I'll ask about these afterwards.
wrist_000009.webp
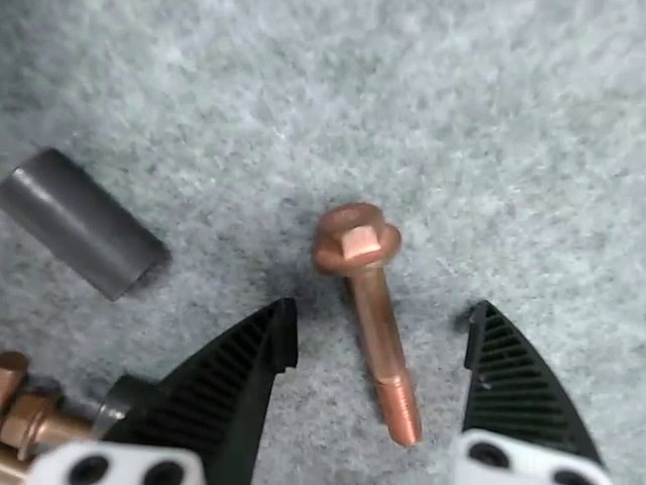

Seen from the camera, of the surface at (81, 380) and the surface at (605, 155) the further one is the surface at (81, 380).
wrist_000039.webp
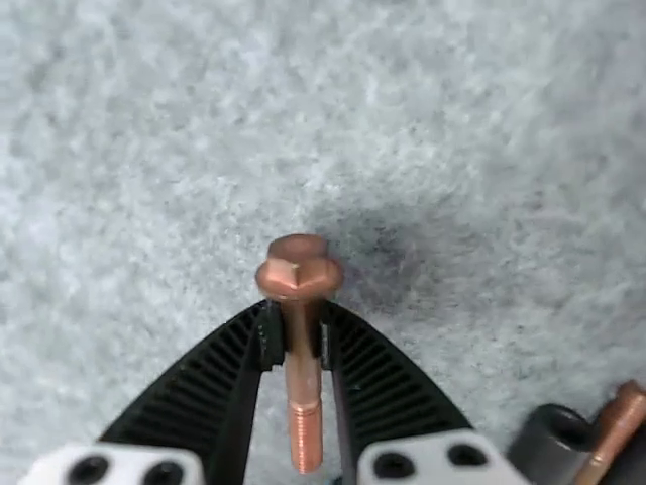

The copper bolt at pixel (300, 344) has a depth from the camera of 12.3 cm.
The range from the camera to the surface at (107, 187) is 12.6 cm.
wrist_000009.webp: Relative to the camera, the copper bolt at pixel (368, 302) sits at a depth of 10.6 cm.
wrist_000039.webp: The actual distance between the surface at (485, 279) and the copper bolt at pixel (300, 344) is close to 5.8 cm.
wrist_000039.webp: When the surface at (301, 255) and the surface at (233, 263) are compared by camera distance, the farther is the surface at (233, 263).
